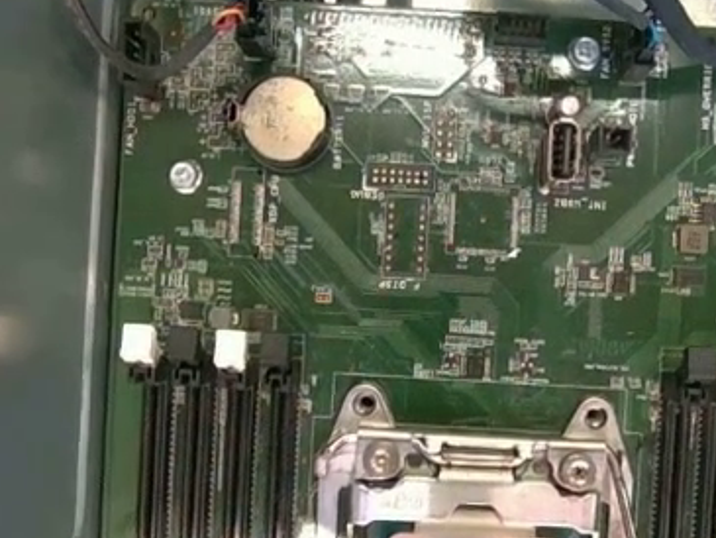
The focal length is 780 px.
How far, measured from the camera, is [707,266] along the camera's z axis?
0.18 m

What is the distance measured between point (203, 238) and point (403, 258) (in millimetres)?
49

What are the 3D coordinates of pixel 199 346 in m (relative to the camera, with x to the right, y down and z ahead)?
(-0.035, 0.017, 0.176)

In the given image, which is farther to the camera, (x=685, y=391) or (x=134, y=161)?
(x=134, y=161)

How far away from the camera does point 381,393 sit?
18.6 centimetres

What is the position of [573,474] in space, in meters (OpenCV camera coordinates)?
(0.051, 0.048, 0.176)

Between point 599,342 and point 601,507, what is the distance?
39 mm

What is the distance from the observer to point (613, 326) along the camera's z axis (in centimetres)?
18.3

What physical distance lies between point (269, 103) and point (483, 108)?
0.167 feet

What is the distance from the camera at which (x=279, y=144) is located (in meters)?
0.19

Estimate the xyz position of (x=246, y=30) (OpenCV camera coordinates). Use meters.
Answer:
(-0.025, -0.053, 0.181)

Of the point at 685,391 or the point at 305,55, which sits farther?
the point at 305,55

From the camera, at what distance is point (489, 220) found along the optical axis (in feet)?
0.62

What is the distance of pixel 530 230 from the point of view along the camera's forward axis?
0.19 meters

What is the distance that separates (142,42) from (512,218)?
95mm

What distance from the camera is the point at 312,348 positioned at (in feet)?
0.62

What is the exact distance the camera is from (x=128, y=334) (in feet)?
0.57

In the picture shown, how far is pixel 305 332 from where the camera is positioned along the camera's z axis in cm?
19.0

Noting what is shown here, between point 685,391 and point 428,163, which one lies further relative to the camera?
point 428,163

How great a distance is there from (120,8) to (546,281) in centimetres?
12.0

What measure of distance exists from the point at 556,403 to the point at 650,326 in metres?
0.03
